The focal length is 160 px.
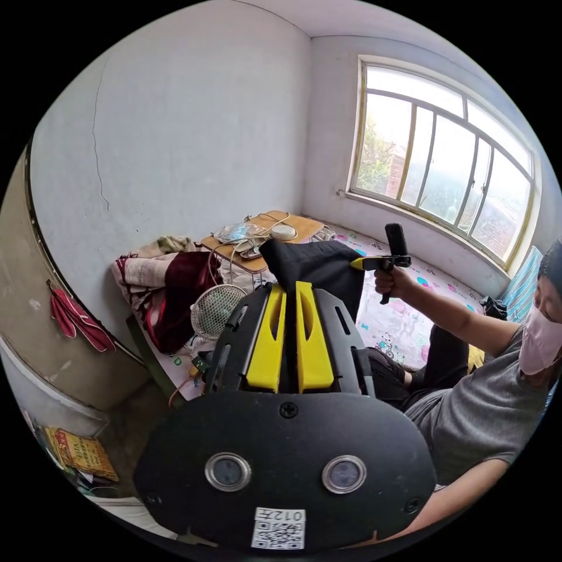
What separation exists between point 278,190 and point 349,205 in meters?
0.898

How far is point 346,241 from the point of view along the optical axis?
175.7 centimetres

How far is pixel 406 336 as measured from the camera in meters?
0.845

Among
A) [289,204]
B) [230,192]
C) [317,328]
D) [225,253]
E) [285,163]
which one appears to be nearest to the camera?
[317,328]

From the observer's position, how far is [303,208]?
221.7cm

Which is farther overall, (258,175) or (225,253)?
(258,175)

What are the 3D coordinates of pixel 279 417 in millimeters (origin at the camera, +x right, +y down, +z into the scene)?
(-1, 44, 44)

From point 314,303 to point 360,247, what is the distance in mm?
1848

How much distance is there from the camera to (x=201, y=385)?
22.53 inches

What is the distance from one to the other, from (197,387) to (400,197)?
2514 millimetres

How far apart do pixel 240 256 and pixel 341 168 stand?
1763 millimetres

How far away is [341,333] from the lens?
0.081m

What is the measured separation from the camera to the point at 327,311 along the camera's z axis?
9.5 centimetres

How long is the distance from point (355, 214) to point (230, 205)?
1481 mm

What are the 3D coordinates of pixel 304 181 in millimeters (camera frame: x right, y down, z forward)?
(273, -1388, 1924)

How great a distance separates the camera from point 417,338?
2.728 ft

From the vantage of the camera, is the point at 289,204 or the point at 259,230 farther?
the point at 289,204

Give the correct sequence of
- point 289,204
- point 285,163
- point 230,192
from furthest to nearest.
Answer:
point 289,204
point 285,163
point 230,192

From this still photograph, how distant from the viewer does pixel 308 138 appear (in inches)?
60.06

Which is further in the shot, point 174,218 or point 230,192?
point 230,192

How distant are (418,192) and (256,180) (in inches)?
72.03

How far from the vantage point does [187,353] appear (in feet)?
2.222

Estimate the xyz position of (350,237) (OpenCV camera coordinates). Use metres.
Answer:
(0.809, -0.590, 1.855)
